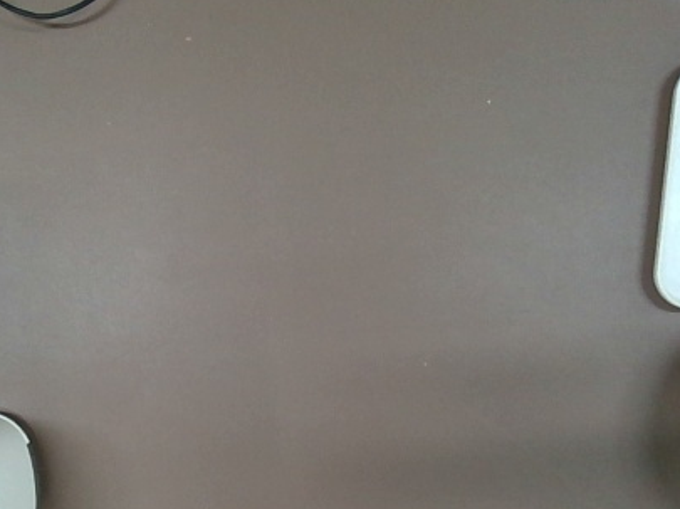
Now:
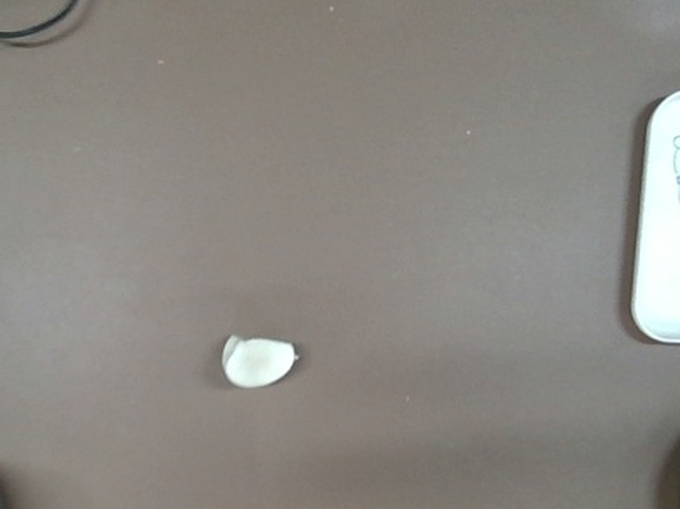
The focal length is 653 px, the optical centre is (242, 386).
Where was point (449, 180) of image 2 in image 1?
[468, 149]
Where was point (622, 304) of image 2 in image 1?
[644, 272]
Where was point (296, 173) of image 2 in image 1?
[317, 144]
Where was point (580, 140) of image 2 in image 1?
[602, 106]
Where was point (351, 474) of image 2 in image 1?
[369, 437]
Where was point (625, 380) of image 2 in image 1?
[646, 347]
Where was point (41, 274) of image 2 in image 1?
[74, 243]
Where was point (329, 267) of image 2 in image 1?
[349, 235]
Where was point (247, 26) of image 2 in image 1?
[271, 1]
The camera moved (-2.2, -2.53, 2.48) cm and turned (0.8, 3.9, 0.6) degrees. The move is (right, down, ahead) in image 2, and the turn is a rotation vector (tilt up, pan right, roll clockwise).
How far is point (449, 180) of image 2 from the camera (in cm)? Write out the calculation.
Match in image 1: (468, 149)
Lens distortion: small
Without the rotation = (468, 149) rotated by (-0.8, -3.9, -0.6) degrees = (416, 162)
Parallax in x = 416 − 449 = -33 px
Pixels from centre = 416 − 242 = 174 px
Depth = (focal length × move right − pixels from centre × move ahead) / parallax = (653 × (-2.2) − 174 × 2.48) / (-33) = (-1436.6 − 431.52) / (-33) = -1868.12 / (-33) = 56.6 cm
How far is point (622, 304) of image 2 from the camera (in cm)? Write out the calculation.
Match in image 1: (644, 272)
Lens distortion: small
Without the rotation = (644, 272) rotated by (-0.8, -3.9, -0.6) degrees = (583, 282)
Parallax in x = 583 − 622 = -39 px
Pixels from centre = 583 − 242 = 341 px
Depth = (focal length × move right − pixels from centre × move ahead) / parallax = (653 × (-2.2) − 341 × 2.48) / (-39) = (-1436.6 − 845.68) / (-39) = -2282.28 / (-39) = 58.5 cm
